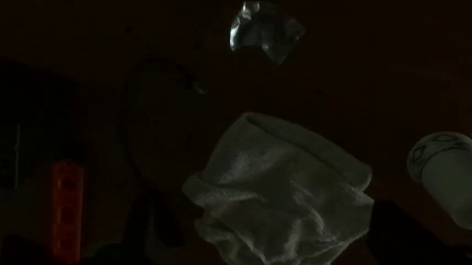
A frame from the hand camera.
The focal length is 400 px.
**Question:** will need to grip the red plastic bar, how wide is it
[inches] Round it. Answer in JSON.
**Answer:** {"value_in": 2}

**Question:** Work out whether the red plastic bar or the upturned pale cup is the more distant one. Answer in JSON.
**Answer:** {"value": "red plastic bar"}

